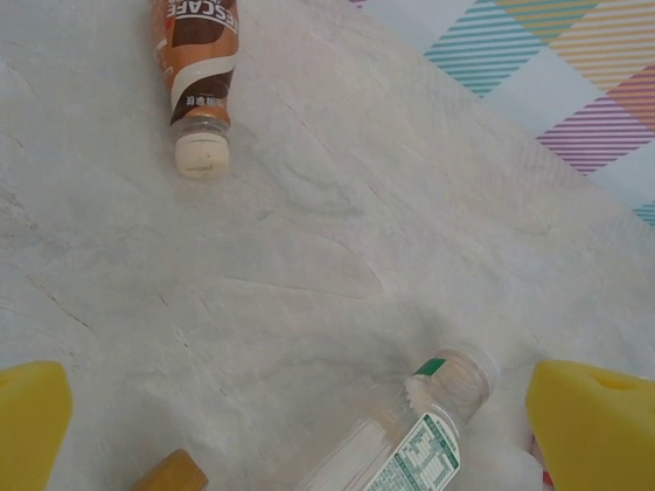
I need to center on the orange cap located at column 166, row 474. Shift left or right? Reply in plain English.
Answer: For alignment with the orange cap located at column 166, row 474, the direction of travel is left.
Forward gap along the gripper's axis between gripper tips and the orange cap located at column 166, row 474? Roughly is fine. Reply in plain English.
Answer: The fingertips would draw level with the orange cap located at column 166, row 474 after a forward move of 2 inches.
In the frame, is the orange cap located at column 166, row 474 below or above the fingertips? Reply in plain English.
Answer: In the frame, the orange cap located at column 166, row 474 is below the fingertips.
